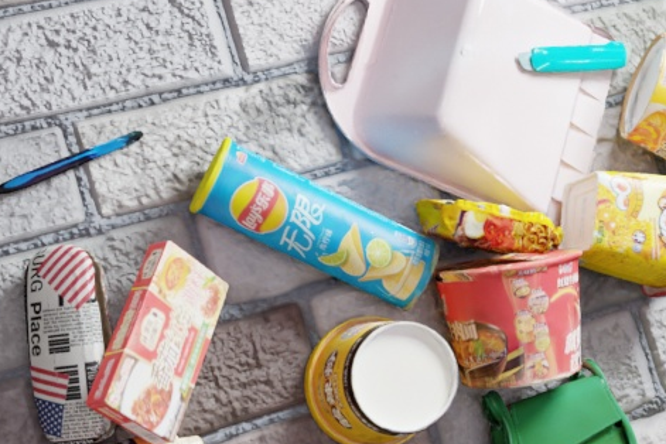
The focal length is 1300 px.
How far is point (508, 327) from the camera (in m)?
1.106
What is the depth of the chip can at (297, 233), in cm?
113.5
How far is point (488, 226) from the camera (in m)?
1.139
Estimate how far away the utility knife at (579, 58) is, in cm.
124.8
